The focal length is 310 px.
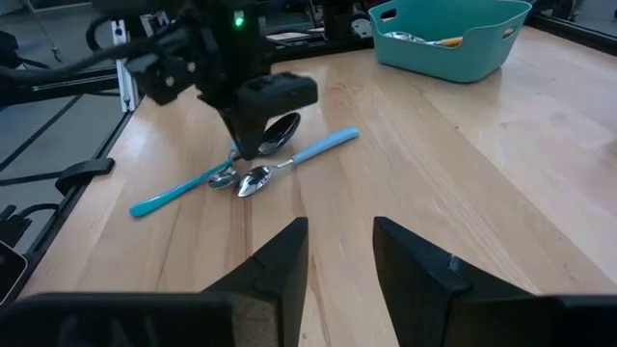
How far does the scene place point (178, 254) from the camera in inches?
9.96

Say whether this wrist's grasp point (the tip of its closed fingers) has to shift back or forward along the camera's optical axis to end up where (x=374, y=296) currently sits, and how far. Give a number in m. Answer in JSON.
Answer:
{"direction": "forward", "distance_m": 0.100}

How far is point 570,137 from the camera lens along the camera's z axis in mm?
318

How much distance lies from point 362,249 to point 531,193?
6.20 inches

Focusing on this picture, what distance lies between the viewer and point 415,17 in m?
0.545

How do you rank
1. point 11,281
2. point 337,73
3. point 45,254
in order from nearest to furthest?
point 11,281 → point 45,254 → point 337,73

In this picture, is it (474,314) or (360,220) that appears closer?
(474,314)

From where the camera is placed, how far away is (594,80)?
0.403 meters

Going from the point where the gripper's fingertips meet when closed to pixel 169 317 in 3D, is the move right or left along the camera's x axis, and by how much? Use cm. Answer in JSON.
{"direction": "left", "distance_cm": 2.7}

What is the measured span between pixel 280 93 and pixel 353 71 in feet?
1.023

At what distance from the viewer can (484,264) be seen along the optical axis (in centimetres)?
21.8

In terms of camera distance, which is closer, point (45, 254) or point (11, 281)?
point (11, 281)

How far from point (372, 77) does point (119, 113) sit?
40.4cm

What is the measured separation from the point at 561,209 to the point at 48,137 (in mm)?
2707

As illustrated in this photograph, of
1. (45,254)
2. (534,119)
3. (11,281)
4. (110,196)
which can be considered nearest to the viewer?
(11,281)

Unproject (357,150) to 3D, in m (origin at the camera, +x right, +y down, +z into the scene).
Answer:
(0.050, -0.026, 0.338)

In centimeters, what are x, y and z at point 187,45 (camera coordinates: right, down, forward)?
(-9.3, -9.7, 23.5)

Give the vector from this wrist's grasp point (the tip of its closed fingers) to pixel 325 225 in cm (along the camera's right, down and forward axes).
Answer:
(0.2, 2.4, 15.2)

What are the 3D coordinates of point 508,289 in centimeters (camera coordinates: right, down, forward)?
(3.8, 2.2, 6.0)

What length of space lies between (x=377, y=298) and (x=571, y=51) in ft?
1.724

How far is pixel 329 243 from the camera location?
24.7 centimetres

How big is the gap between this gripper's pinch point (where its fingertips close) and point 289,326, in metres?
0.047

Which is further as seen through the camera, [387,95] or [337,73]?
[337,73]

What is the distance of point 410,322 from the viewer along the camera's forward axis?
7.7 centimetres

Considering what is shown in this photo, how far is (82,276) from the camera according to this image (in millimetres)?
246

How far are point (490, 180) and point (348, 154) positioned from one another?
13.6 centimetres

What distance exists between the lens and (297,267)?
74 millimetres
